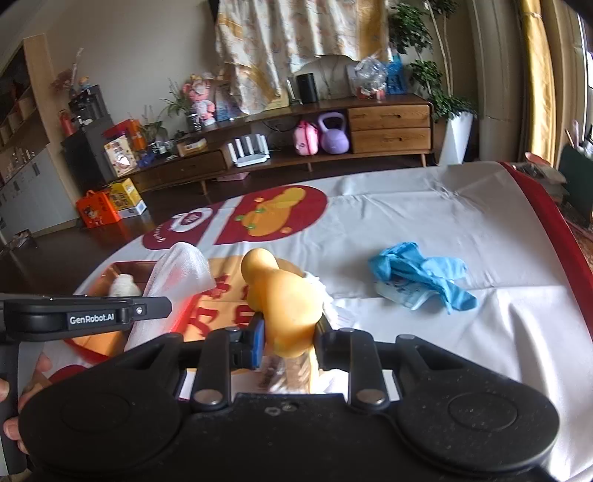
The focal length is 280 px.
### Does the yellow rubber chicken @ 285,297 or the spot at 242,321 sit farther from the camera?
spot at 242,321

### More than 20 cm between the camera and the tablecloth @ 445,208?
yes

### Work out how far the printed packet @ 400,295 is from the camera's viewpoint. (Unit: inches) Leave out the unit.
12.3

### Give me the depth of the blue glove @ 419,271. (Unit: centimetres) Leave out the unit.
30.8

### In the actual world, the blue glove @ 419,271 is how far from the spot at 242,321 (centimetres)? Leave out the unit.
23.6

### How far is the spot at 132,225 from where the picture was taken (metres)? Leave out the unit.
1.916

